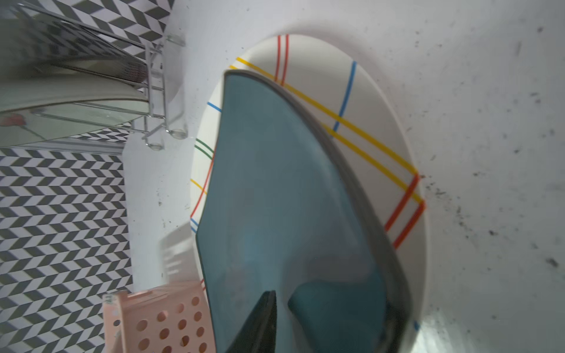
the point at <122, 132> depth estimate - 23.3 in
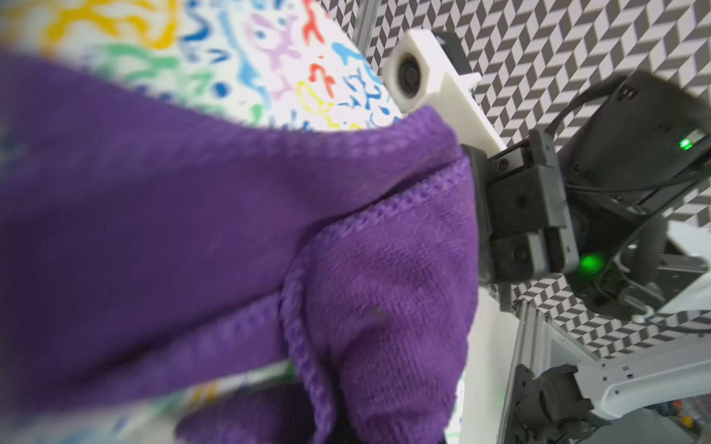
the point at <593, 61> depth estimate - 17.4 in
